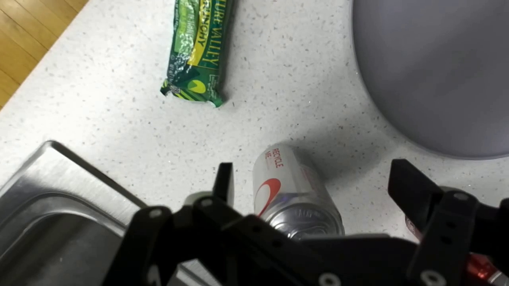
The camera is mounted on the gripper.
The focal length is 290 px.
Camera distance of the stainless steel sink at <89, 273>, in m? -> Approx. 0.451 meters
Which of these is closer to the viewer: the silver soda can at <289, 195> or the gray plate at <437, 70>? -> The silver soda can
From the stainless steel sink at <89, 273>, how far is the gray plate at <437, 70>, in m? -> Approx. 0.534 meters
